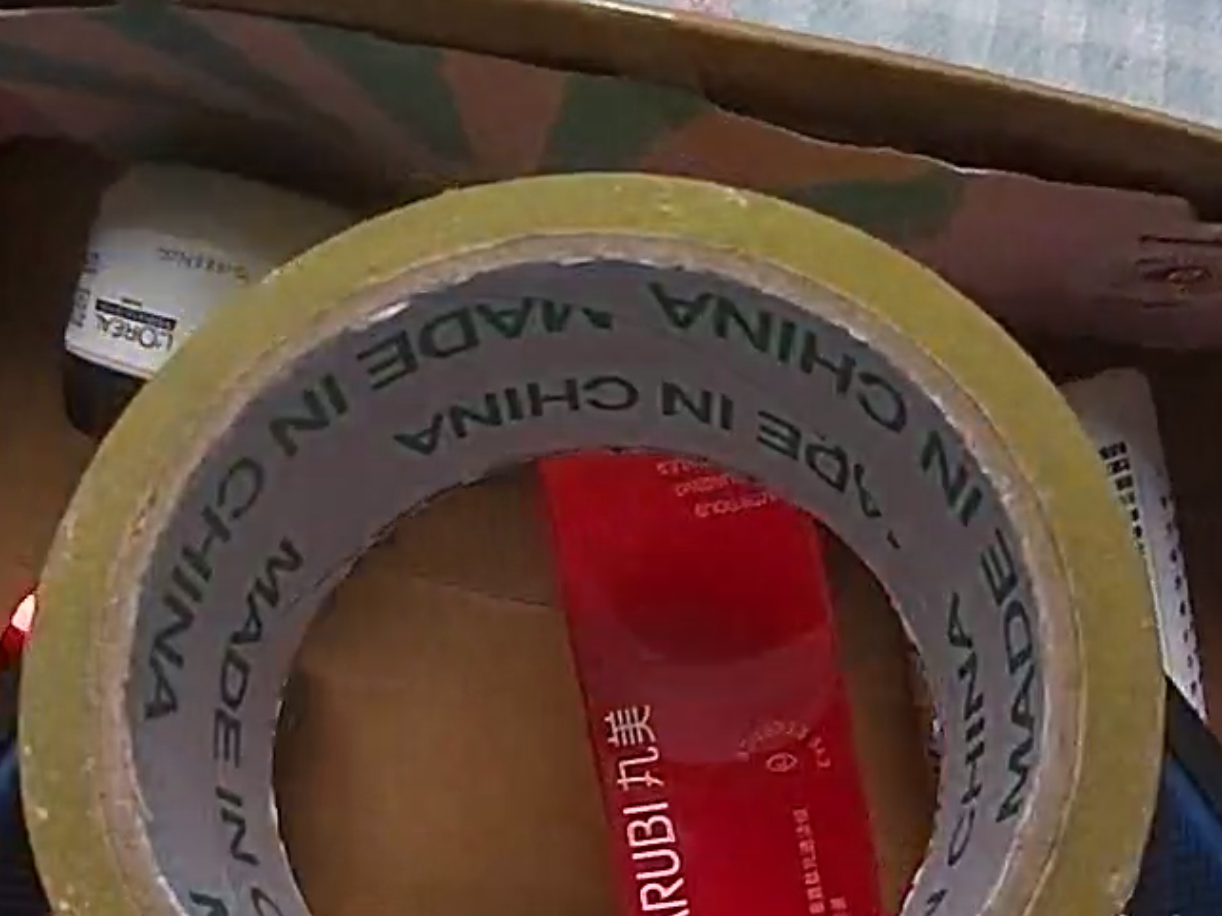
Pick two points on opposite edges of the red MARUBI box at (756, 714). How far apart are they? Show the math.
Actual size ≈ 4.0 cm
Edge pixels: (591, 744), (848, 699)
Apparent size = √((848 - 591)² + (744 - 699)²) = 261 px
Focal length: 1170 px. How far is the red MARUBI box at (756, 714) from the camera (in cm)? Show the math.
Depth = focal length × actual size / apparent size = 1170 × 4.0 / 261 = 17.9 cm
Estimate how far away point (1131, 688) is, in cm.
8.3
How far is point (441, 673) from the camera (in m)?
0.215
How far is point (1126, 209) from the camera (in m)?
0.127
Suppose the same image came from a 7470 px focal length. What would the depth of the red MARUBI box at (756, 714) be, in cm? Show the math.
Depth = focal length × actual size / apparent size = 7470 × 4.0 / 261 = 114.5 cm
